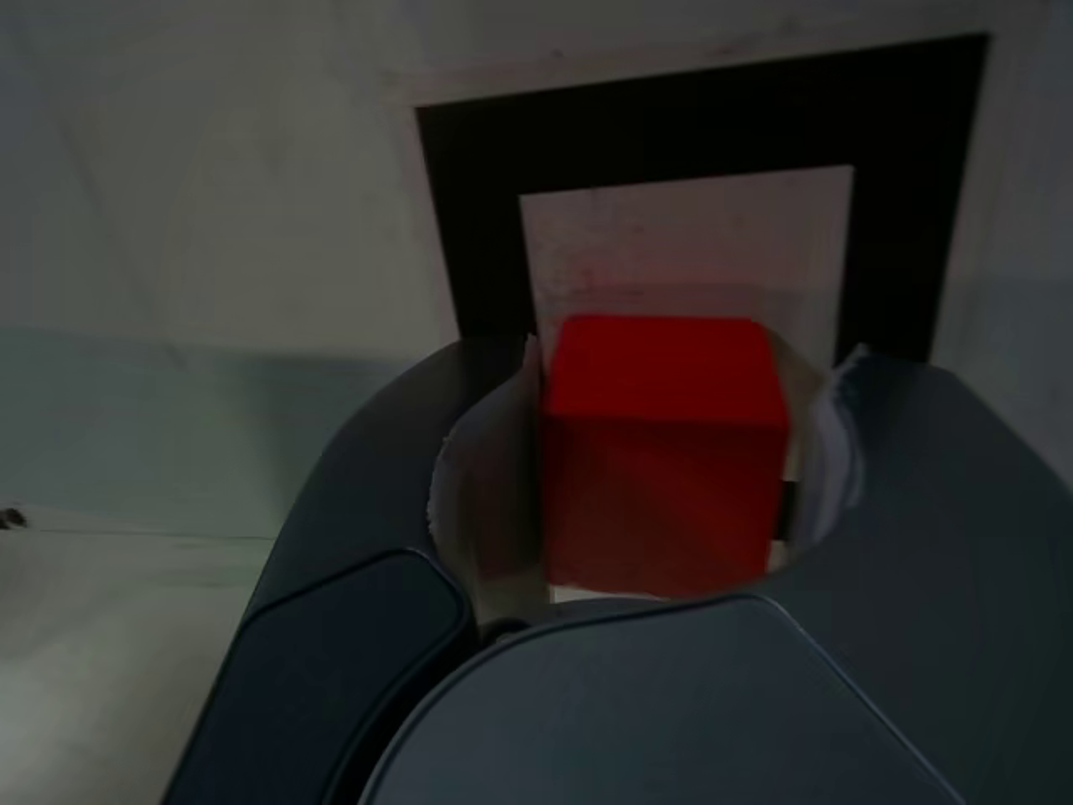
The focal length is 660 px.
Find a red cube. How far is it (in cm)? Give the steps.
Location: (663, 453)
Edge pixels: (542, 456), (785, 456)
Apparent size = 785 - 542 = 243 px
Actual size ≈ 3.9 cm
Distance from the camera = focal length × actual size / apparent size = 660 × 3.9 / 243 = 10.6 cm
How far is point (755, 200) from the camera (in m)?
0.122
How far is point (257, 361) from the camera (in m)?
0.162
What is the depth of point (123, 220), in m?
0.148
